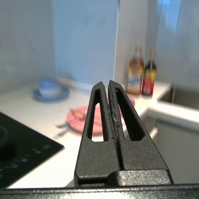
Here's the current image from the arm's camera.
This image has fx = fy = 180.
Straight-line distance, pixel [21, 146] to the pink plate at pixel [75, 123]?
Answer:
Somewhere around 20.8 cm.
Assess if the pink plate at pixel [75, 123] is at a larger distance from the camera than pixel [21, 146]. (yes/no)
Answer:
Yes
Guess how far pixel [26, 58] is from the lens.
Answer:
Somewhere near 92.3 cm.
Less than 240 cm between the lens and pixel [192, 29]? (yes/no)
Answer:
Yes
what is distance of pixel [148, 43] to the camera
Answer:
Roughly 117.3 cm from the viewpoint.
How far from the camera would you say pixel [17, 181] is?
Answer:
42.3 cm from the camera.
